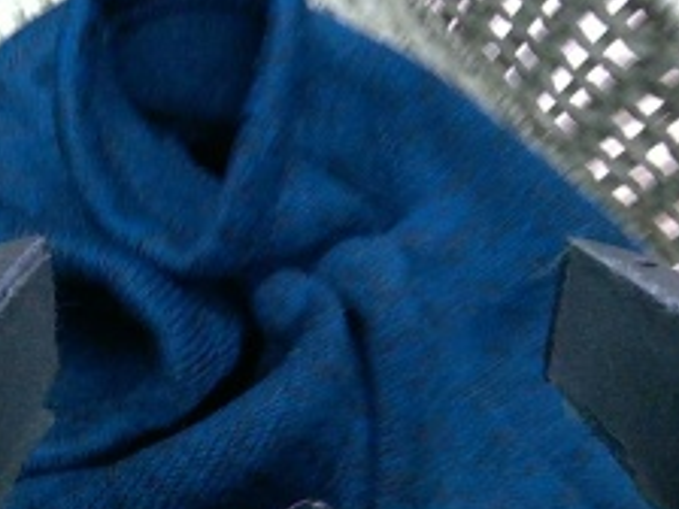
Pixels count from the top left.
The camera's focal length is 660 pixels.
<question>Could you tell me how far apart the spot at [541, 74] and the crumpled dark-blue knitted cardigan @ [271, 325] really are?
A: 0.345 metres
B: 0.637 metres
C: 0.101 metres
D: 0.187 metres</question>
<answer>C: 0.101 metres</answer>
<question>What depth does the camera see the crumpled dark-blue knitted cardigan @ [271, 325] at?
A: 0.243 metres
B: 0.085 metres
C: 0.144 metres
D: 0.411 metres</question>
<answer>C: 0.144 metres</answer>
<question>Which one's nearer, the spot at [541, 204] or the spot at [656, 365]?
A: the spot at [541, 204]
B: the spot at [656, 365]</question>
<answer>B: the spot at [656, 365]</answer>
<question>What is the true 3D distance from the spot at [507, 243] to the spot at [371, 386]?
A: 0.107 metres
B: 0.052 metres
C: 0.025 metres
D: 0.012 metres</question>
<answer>B: 0.052 metres</answer>
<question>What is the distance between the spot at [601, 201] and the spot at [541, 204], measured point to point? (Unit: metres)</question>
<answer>0.026 metres</answer>
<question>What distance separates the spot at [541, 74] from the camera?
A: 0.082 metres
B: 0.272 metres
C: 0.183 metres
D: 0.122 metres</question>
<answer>C: 0.183 metres</answer>
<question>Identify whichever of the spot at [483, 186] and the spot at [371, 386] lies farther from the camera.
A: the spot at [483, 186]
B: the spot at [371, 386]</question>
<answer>A: the spot at [483, 186]</answer>
